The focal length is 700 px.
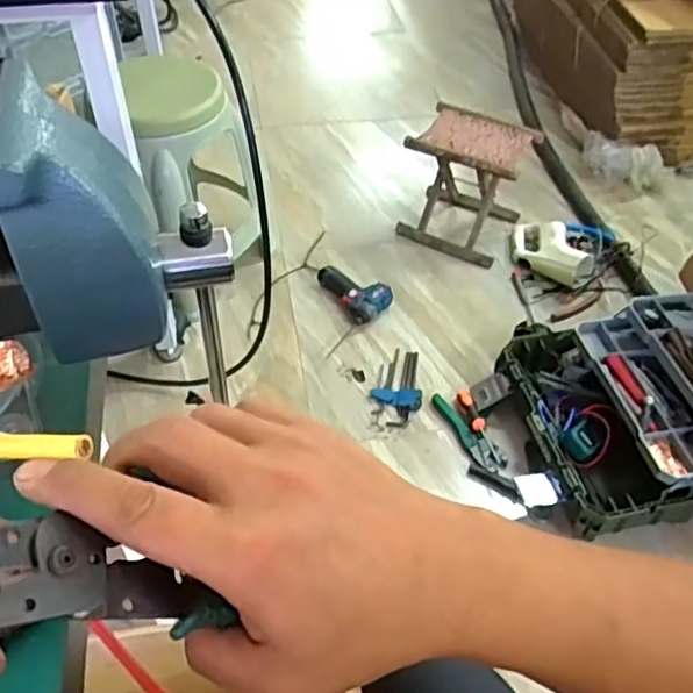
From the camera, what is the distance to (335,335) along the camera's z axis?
5.665 ft

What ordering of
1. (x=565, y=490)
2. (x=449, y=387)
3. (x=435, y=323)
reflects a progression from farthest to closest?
(x=435, y=323) > (x=449, y=387) > (x=565, y=490)

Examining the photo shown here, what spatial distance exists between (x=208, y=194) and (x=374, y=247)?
476 mm

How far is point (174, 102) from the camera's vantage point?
1.626 meters

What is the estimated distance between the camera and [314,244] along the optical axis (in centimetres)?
195.8

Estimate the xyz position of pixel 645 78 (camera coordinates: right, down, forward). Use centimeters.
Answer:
(89.8, -80.3, 210.9)

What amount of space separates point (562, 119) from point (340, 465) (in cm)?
258.7

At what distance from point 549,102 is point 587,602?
2.668 meters

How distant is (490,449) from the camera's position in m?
1.438

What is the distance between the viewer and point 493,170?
5.739 feet

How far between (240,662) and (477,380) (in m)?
1.421

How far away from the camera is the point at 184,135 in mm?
1499

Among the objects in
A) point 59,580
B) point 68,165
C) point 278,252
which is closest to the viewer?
point 59,580

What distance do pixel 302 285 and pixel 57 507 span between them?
5.384 ft

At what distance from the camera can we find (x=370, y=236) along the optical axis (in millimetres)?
1995

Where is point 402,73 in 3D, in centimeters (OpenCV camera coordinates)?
(21.8, -105.5, 272.2)

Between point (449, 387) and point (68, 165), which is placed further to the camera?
point (449, 387)

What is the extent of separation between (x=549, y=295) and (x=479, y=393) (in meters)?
0.422

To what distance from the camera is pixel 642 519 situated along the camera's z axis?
51.73 inches

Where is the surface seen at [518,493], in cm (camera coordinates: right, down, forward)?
(32.6, 28.0, 133.7)

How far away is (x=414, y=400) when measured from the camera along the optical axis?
1.552 metres

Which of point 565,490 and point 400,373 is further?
point 400,373
